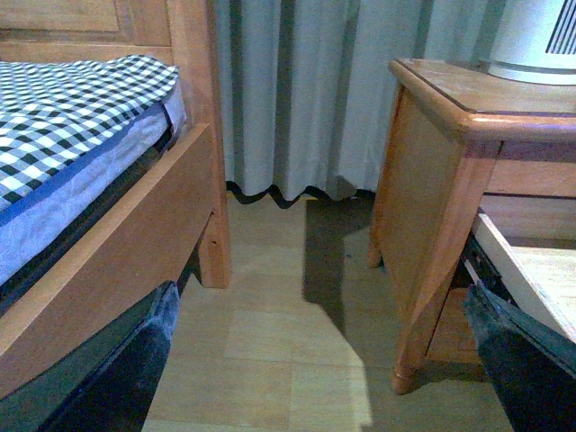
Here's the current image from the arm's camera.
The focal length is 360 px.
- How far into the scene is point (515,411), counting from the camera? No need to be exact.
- around 8 cm
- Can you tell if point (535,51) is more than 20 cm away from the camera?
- yes
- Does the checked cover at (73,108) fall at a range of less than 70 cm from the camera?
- yes
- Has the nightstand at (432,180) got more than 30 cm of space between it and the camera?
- yes
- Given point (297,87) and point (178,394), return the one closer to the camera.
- point (178,394)
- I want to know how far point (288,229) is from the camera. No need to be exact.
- around 108 cm
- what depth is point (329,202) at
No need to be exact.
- around 124 cm
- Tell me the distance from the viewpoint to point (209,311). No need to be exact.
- around 77 cm
